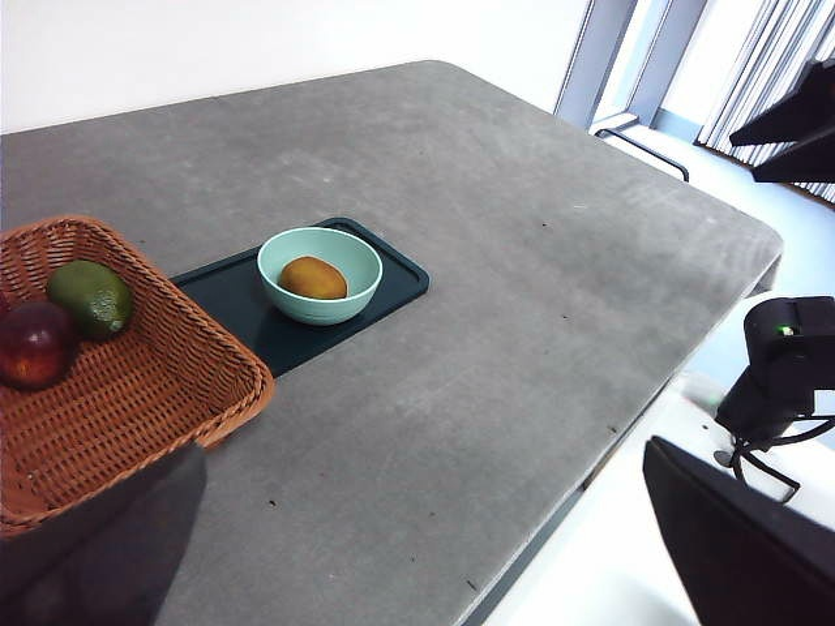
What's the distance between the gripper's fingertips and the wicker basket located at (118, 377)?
The gap is 44.6 cm.
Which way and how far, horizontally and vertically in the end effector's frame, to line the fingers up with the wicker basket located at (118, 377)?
Move the gripper 25.5 cm left and 14.9 cm down.
